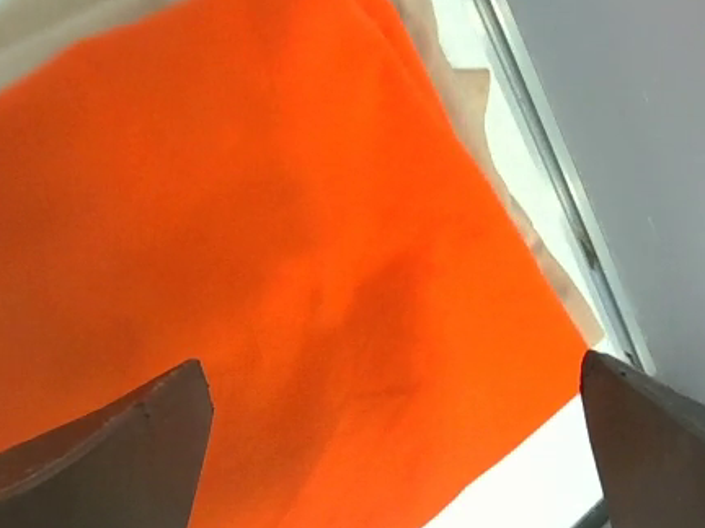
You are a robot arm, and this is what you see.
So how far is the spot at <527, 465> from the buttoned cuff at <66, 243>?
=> I don't see any buttoned cuff in this image.
Locate a metal frame rail and estimate the distance from the camera (cm).
=> <537, 140>, 34.2 centimetres
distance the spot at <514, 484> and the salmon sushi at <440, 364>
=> I can't tell, because I don't see any salmon sushi.
